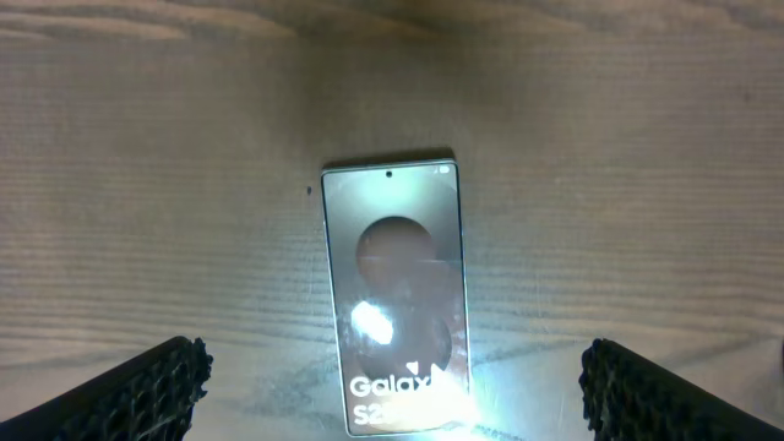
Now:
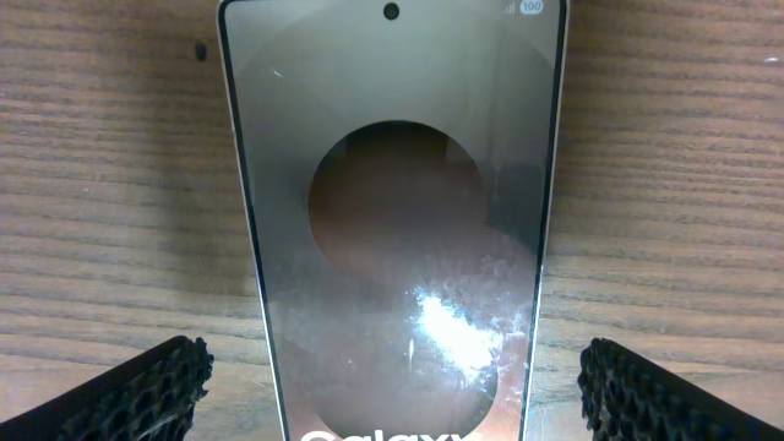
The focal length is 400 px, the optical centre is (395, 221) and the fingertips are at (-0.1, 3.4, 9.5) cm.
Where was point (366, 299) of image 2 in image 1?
[383, 299]
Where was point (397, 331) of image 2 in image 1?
[399, 316]
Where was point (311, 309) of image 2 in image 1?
[358, 306]
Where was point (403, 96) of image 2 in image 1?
[395, 206]
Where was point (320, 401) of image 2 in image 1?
[361, 358]
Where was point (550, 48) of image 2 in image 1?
[454, 184]
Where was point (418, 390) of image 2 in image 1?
[411, 350]
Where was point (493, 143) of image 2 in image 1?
[434, 224]
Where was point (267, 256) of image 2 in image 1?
[338, 280]
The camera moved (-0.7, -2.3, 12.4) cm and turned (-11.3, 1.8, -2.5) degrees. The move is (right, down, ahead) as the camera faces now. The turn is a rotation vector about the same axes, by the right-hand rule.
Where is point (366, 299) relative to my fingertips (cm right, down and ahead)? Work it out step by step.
Same point in image 1: (383, 299)
Lens distortion: small
Without the rotation = (383, 299) rotated by (11.3, -1.8, 2.5) degrees = (369, 218)
Parallax in y = 218 - 299 = -81 px
Pixels from centre = 218 - 221 = -3 px
Depth = (focal length · move down - pixels from centre · move ahead) / parallax = (400 · (-2.3) - (-3) · 12.4) / (-81) = (-920 - (-37.2)) / (-81) = -882.8 / (-81) = 10.9 cm
Right of the camera = (x - centre x) · depth / focal length = (366 - 395) · 10.9 / 400 = -0.8 cm
Down from the camera = (y - centre y) · depth / focal length = (299 - 221) · 10.9 / 400 = 2.1 cm
Offset = (right, down, depth) - fingertips = (-0.8, 2.1, 10.9) - (-0.1, 3.4, 9.5) = (-0.7, -1.3, 1.4) cm
Between the fingers? no
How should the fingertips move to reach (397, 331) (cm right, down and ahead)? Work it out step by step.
Same point in image 1: (399, 316)
Lens distortion: small
Without the rotation = (399, 316) rotated by (11.3, -1.8, 2.5) degrees = (384, 235)
Parallax in y = 235 - 331 = -96 px
Pixels from centre = 235 - 221 = 14 px
Depth = (focal length · move down - pixels from centre · move ahead) / parallax = (400 · (-2.3) - 14 · 12.4) / (-96) = (-920 - 173.6) / (-96) = -1093.6 / (-96) = 11.4 cm
Right of the camera = (x - centre x) · depth / focal length = (397 - 395) · 11.4 / 400 = 0.1 cm
Down from the camera = (y - centre y) · depth / focal length = (331 - 221) · 11.4 / 400 = 3.1 cm
Offset = (right, down, depth) - fingertips = (0.1, 3.1, 11.4) - (-0.1, 3.4, 9.5) = (0.2, -0.3, 1.9) cm
Between the fingers? no
